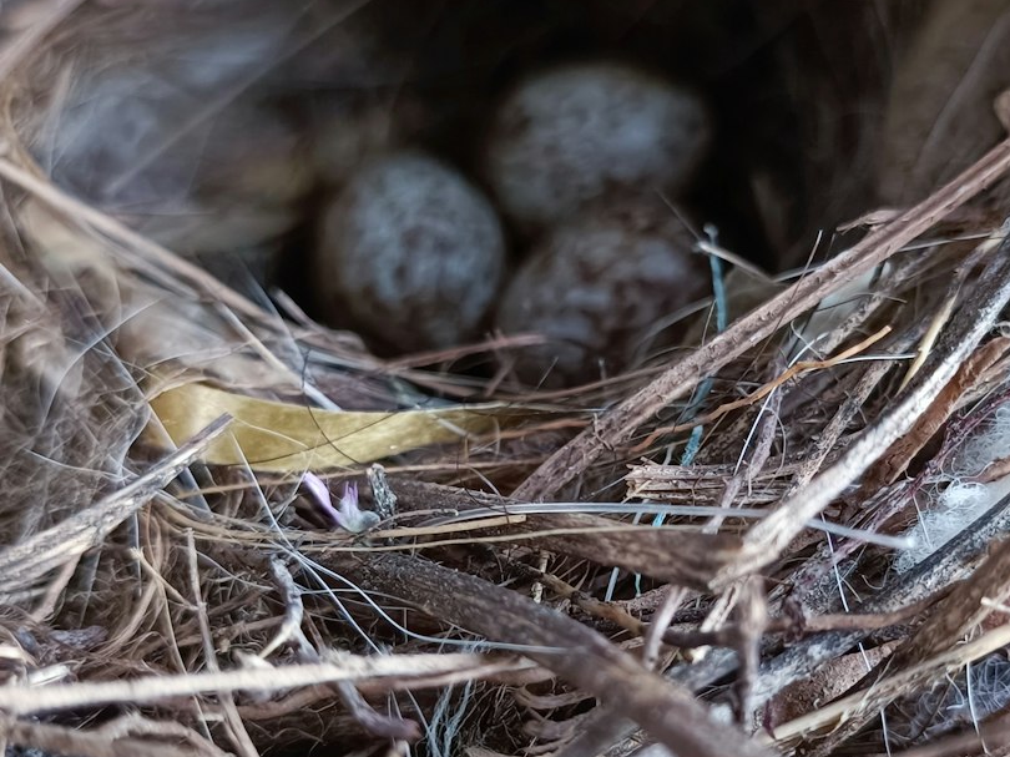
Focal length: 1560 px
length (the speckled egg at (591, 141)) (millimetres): 21
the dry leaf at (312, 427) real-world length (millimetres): 27
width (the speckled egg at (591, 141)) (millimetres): 13
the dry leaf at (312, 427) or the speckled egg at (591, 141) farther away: speckled egg
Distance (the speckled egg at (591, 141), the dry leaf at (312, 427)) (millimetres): 43
